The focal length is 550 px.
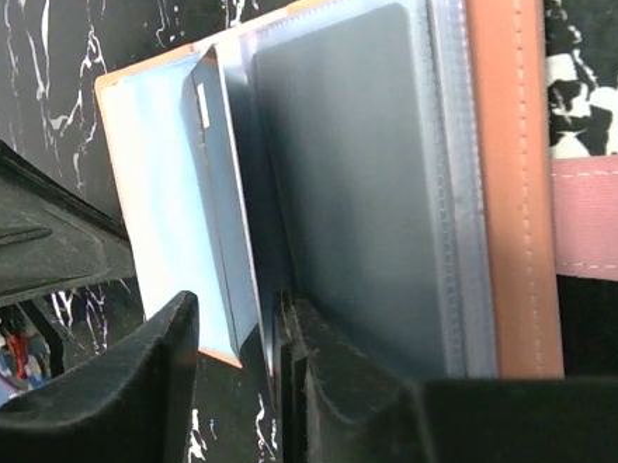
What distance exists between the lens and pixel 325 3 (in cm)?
11.5

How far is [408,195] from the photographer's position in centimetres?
11.1

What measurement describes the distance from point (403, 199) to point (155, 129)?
95 mm

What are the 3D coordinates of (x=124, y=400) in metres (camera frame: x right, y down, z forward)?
(-0.024, 0.022, 0.071)

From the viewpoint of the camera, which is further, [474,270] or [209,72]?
[209,72]

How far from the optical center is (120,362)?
88 mm

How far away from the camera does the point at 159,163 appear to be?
175mm

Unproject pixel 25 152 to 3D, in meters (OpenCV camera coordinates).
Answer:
(-0.156, -0.044, 0.292)

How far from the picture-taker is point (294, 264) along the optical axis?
0.142 meters

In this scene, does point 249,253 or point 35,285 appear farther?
point 35,285

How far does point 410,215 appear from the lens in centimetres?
11.2

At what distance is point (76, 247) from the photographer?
8.02 inches

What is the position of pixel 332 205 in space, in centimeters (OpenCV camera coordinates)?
(0.5, -0.6, 12.7)

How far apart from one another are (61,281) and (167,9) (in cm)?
10.7

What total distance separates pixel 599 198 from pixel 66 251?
177mm

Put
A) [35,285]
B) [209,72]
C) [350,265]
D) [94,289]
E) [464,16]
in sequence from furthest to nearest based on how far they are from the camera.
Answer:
[94,289] > [35,285] > [209,72] > [350,265] > [464,16]

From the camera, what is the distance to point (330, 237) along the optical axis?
0.426ft

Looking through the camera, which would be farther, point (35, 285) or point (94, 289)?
point (94, 289)

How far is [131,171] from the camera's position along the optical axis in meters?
0.190

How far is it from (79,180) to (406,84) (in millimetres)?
193

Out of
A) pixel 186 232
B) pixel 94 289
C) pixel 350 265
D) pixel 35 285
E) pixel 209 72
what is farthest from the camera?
pixel 94 289

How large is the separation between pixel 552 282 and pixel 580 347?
0.015 m

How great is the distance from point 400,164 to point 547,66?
0.030 m
